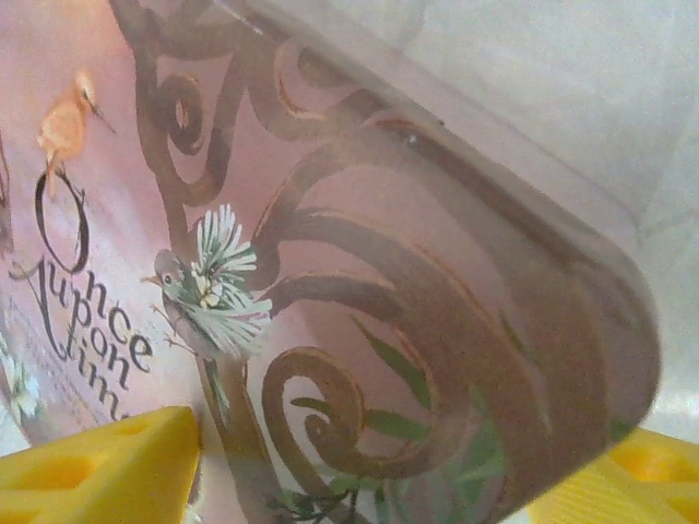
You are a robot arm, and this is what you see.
Depth estimate for the point at (666, 98), please. (in millimetres) Return JSON.
Answer:
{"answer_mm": 102}
In this picture, how far from the camera is the point at (469, 117) (millimetres)? Return JSON.
Answer:
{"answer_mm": 127}
Let me check the distance from the point at (317, 215) to the point at (121, 302). (in millimetres) Return JSON.
Answer:
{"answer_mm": 57}
Find the distance between the point at (149, 71) and the camera. (in millimetres) Return JSON.
Answer:
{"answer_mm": 84}
